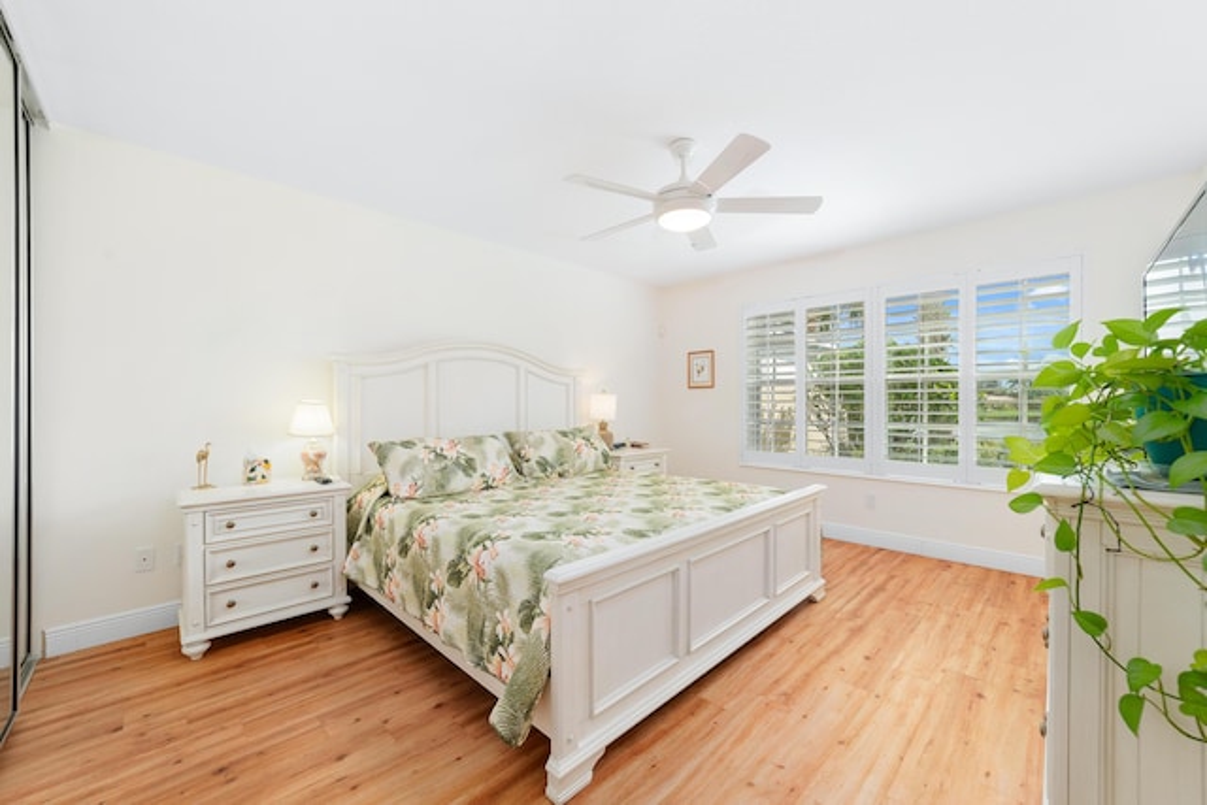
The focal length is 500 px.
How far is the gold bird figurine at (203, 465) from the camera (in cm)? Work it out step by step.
Endpoints: (204, 443), (203, 488)
Actual size ≈ 24.3 cm
Apparent size = √((204 - 203)² + (488 - 443)²) = 45 px
Distance = focal length × actual size / apparent size = 500 × 24.3 / 45 = 270.0 cm
